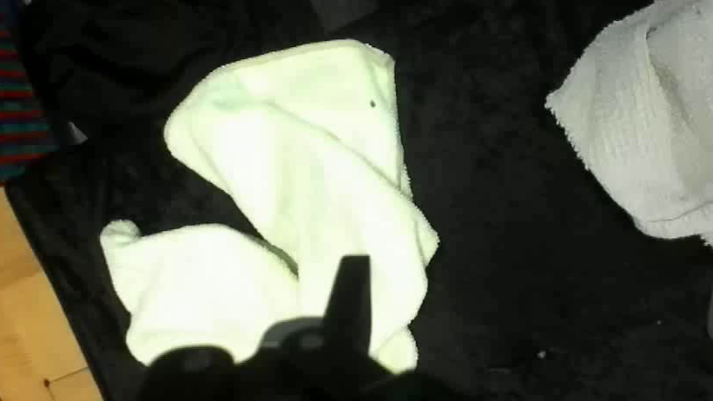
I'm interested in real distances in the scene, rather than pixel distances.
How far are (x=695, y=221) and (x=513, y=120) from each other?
0.397ft

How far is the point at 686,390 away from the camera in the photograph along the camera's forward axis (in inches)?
14.87

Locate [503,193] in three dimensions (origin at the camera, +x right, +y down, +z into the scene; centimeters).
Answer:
(9.1, -0.5, 39.0)

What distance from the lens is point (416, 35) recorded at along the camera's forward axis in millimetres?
389

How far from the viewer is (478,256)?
400mm

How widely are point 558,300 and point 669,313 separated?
0.066 m

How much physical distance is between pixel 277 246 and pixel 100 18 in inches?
44.62

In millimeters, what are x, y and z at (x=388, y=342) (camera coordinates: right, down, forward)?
(21, 91, 411)

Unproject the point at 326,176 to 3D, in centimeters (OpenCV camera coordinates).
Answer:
(-1.7, -1.4, 37.2)

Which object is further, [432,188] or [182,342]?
[182,342]

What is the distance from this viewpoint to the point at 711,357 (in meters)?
0.371

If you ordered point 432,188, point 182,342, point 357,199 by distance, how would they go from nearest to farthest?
point 357,199 < point 432,188 < point 182,342

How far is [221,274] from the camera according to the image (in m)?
0.408

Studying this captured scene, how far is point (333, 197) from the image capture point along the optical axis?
1.218 feet

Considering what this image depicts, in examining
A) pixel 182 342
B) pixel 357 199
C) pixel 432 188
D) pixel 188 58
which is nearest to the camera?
pixel 357 199

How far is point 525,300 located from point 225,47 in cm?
106.3

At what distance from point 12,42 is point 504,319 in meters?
1.222

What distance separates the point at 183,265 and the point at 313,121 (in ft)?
0.409

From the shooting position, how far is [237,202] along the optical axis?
15.67 inches

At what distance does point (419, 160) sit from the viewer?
0.400 meters

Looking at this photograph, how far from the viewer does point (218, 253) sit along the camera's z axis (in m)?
0.408

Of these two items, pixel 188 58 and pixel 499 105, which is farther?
pixel 188 58
